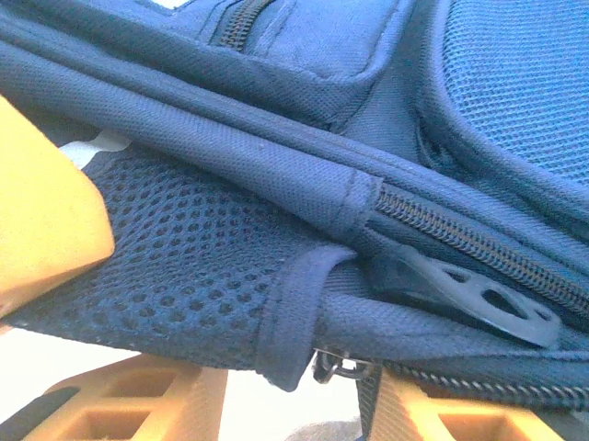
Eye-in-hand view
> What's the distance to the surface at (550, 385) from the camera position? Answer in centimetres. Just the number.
5.9
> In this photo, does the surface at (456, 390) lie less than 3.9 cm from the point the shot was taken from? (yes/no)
No
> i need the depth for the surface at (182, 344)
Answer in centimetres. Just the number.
6.2
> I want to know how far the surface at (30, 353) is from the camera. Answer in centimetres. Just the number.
18.2
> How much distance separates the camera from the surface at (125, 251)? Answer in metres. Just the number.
0.072
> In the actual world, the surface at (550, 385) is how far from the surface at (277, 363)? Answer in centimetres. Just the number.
4.5
